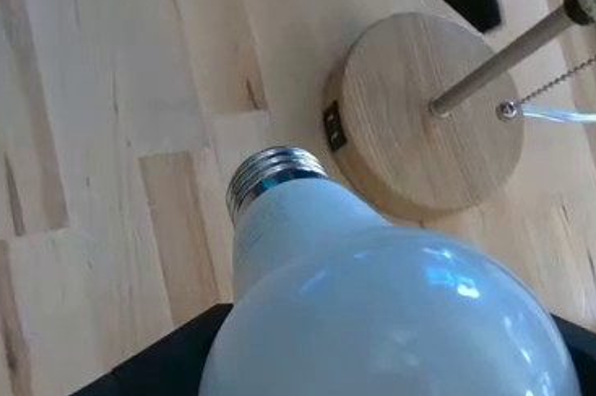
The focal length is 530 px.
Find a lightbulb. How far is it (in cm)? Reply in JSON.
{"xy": [388, 370], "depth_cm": 6.3}
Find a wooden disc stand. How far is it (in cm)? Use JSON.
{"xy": [432, 111], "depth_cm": 35.0}
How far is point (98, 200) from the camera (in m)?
0.31
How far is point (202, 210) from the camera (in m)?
0.32
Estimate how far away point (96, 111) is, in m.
0.31
